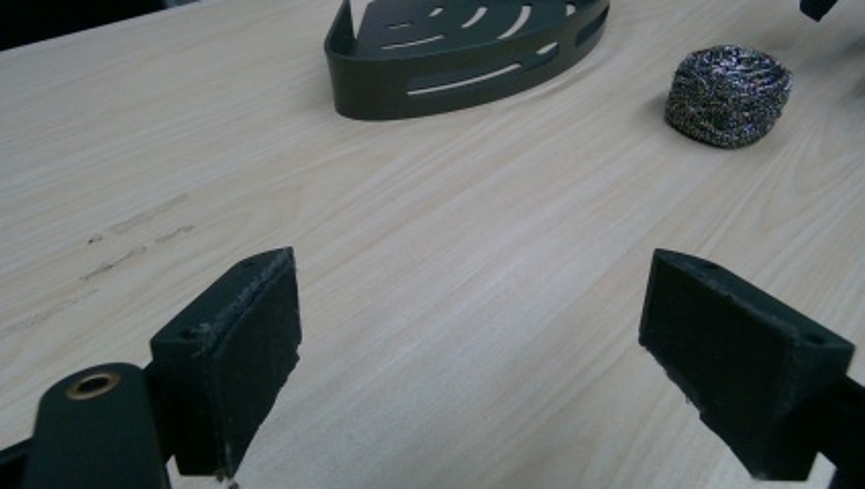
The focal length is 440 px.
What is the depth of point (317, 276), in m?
0.201
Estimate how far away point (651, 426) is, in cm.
15.1
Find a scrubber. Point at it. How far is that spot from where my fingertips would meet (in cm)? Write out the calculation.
Where the fingertips would meet: pixel (470, 274), depth ≈ 11.4 cm
Scrubber: pixel (727, 94), depth ≈ 23.9 cm
Forward = object depth − fingertip depth = 23.9 − 11.4 = 12.5 cm
Right of the fingertips ≈ 15.1 cm
Down from the fingertips ≈ -8.9 cm
Total distance = √(forward² + right² + down²) = √(12.5² + 15.1² + (-8.9)²) = 21.5 cm
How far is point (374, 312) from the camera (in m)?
0.187
